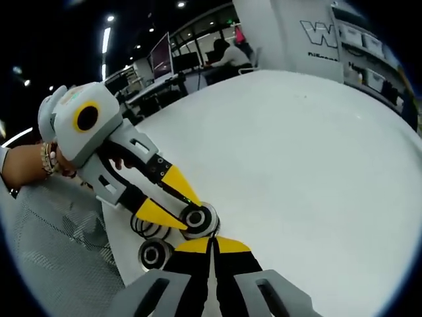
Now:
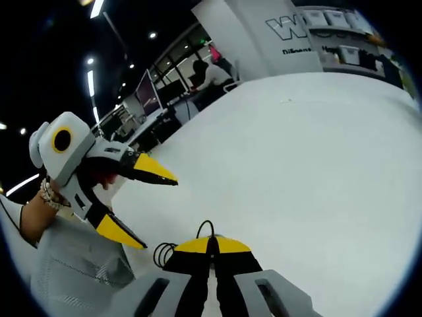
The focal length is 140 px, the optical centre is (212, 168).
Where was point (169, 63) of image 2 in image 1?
[190, 34]
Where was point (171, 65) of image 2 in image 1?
[192, 37]
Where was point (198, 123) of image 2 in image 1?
[207, 97]
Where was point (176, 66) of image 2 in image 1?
[196, 39]
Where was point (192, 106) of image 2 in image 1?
[203, 80]
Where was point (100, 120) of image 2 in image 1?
[106, 78]
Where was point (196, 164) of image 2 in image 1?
[196, 133]
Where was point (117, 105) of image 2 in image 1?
[126, 66]
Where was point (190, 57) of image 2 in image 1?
[213, 33]
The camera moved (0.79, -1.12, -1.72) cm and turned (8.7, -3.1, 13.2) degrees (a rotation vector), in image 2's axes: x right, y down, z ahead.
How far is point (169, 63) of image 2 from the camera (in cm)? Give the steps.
Match in image 1: (190, 34)
Lens distortion: too large to triangulate
Depth ~ 313.6 cm
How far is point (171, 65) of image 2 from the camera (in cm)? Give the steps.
Match in image 1: (192, 37)
Lens distortion: too large to triangulate
Depth ~ 316.6 cm
